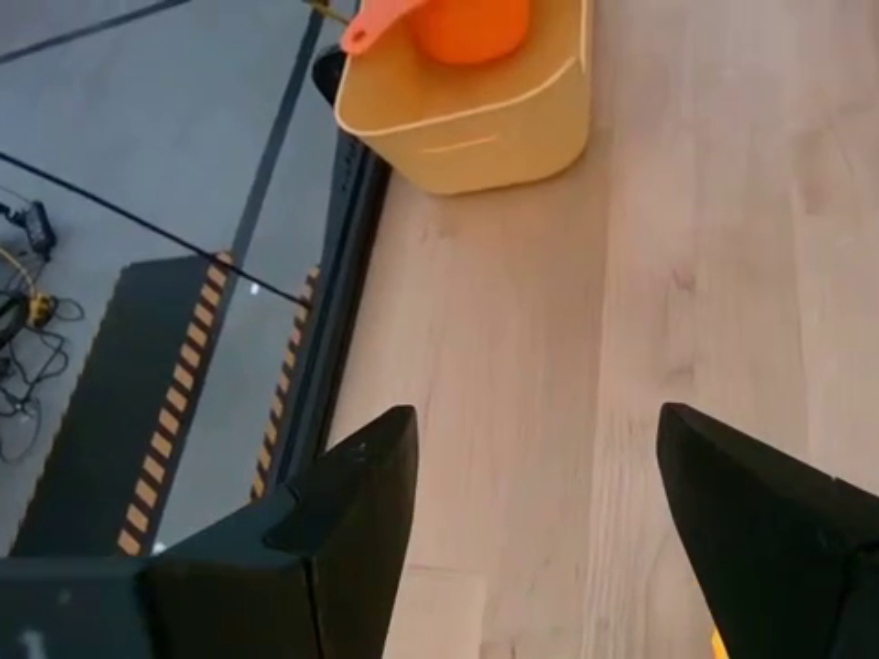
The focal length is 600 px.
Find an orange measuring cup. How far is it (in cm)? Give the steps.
Pixel: (467, 30)
Edges: (345, 32), (526, 32)
Apparent size = 526 − 345 = 181 px
Real size ≈ 11.8 cm
Distance from the camera = focal length × real size ÷ apparent size = 600 × 11.8 ÷ 181 = 39.1 cm
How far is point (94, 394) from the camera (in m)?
1.719
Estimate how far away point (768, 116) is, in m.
0.321
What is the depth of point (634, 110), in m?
0.358
